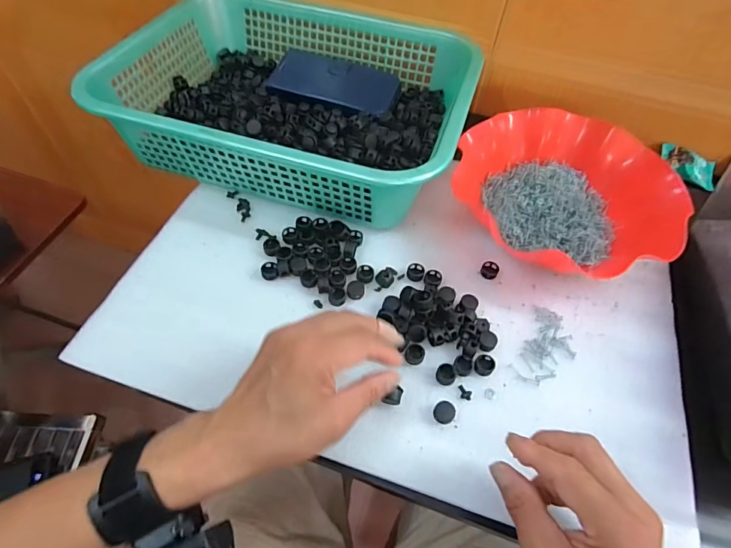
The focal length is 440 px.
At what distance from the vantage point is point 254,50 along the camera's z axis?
25.11 inches

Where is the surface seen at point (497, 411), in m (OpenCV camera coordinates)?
(0.111, 0.115, 0.372)

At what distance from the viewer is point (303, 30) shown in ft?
1.996

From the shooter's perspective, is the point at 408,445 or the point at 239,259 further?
the point at 239,259

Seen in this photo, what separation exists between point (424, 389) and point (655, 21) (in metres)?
0.474

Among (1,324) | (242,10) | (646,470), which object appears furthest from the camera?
(1,324)

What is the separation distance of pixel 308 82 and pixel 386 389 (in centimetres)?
43.1

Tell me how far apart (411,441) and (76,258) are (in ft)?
4.600

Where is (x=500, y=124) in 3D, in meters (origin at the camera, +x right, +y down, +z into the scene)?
(0.154, -0.171, 0.505)

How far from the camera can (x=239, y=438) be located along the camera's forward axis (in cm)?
26.8

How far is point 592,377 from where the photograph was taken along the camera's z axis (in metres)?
0.392

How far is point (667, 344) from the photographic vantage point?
415 mm

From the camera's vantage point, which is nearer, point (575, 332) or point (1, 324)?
point (575, 332)

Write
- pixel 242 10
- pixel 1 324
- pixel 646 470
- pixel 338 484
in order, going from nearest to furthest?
pixel 646 470
pixel 338 484
pixel 242 10
pixel 1 324

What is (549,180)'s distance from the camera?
490 millimetres

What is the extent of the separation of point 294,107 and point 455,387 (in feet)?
1.253

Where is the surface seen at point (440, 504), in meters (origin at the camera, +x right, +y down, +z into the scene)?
(0.057, 0.177, 0.341)

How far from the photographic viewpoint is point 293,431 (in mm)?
268

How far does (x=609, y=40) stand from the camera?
51.8 cm

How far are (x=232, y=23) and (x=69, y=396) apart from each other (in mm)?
1147

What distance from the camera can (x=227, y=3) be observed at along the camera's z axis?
1.914 feet

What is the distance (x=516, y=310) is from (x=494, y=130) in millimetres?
213

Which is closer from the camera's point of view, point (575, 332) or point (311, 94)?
point (575, 332)
